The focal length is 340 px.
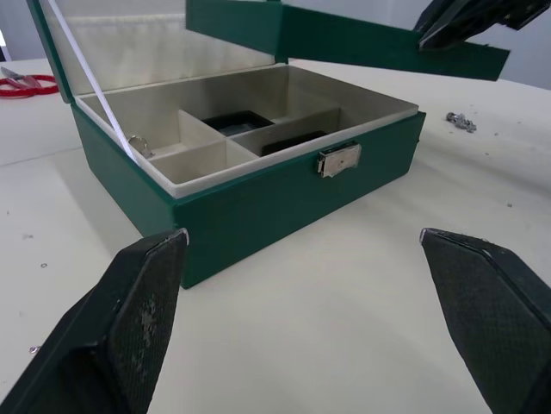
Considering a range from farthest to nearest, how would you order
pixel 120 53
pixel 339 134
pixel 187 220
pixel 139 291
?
pixel 120 53
pixel 339 134
pixel 187 220
pixel 139 291

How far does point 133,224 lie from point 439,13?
0.782 ft

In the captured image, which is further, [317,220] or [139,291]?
[317,220]

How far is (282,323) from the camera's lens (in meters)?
0.18

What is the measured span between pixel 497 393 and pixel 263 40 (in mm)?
169

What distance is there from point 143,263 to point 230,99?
297mm

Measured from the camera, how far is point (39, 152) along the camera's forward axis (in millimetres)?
313

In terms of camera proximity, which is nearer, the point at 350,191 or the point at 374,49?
the point at 374,49

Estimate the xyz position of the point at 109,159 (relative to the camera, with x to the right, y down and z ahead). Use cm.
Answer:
(-10.7, -3.0, 21.8)

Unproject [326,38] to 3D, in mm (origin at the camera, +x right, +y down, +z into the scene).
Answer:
(26, -87, 175)

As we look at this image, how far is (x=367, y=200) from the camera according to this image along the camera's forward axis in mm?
275

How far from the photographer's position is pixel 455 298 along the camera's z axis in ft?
0.27

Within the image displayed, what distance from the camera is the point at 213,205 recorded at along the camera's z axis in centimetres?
17.1

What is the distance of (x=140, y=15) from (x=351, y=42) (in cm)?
20.8

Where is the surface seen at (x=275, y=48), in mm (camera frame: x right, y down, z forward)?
(0, -77, 165)

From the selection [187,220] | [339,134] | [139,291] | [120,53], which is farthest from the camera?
[120,53]

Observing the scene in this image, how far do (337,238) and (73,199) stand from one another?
7.81 inches

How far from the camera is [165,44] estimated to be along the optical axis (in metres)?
0.31

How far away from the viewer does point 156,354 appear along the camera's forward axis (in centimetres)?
7.5

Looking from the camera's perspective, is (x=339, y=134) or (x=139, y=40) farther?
(x=139, y=40)

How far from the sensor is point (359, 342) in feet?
0.55

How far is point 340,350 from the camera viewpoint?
0.539 feet

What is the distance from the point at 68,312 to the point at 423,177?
30.8cm
